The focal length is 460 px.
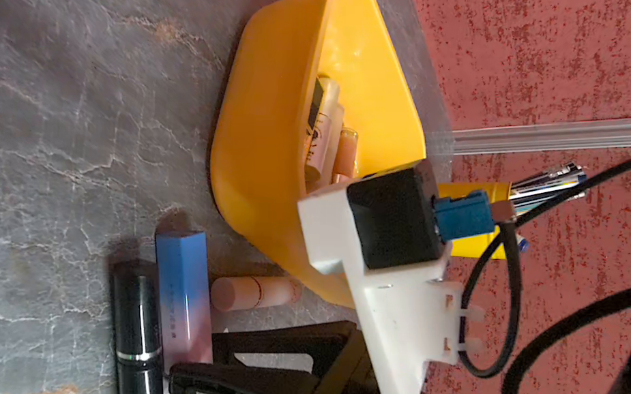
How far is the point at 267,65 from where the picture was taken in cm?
25.0

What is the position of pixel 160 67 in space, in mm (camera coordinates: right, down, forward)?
(-79, -62, 224)

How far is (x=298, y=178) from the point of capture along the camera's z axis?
21.9cm

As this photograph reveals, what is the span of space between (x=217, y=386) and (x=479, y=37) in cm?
70.2

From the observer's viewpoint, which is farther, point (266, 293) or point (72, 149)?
point (266, 293)

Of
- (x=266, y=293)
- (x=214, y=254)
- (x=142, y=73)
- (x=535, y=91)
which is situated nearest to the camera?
(x=142, y=73)

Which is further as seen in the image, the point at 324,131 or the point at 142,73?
the point at 324,131

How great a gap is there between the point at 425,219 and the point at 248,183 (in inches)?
4.01

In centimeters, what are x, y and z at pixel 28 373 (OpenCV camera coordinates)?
(-11.0, 6.4, 15.5)

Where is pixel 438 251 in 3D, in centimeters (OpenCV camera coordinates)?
(3.8, 1.7, 16.8)

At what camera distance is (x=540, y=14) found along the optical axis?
724mm

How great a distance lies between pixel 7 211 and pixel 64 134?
1.50 inches

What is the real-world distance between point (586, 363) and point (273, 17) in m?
0.761

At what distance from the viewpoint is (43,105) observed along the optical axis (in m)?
0.162

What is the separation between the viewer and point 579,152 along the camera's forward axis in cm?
93.5

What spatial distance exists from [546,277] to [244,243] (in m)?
0.717

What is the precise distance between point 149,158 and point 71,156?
46mm

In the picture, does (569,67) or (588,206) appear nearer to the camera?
(569,67)

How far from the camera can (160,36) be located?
22.4cm

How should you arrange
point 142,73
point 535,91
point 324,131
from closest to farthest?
point 142,73 → point 324,131 → point 535,91

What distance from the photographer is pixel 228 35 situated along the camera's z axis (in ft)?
0.911

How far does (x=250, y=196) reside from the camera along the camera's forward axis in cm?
24.0

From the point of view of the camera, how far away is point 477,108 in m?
0.927
